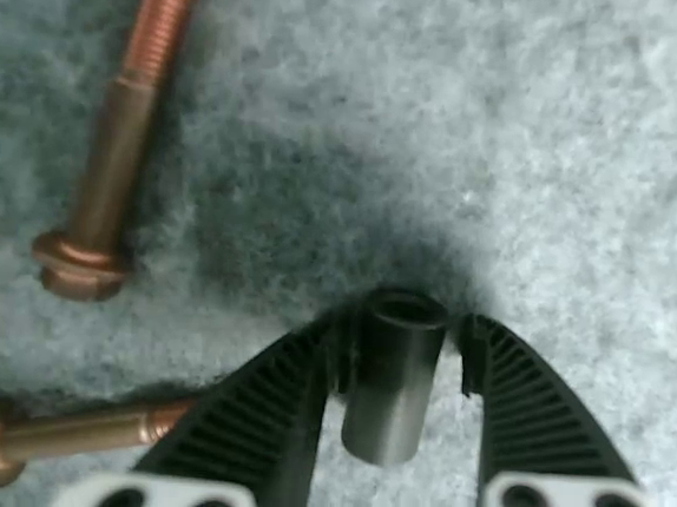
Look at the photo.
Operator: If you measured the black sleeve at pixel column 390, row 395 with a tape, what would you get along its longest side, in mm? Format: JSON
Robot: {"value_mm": 36}
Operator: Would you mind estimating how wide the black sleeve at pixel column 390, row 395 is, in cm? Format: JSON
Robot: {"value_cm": 1.6}
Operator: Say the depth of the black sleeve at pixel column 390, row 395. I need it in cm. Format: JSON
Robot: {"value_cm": 10.5}
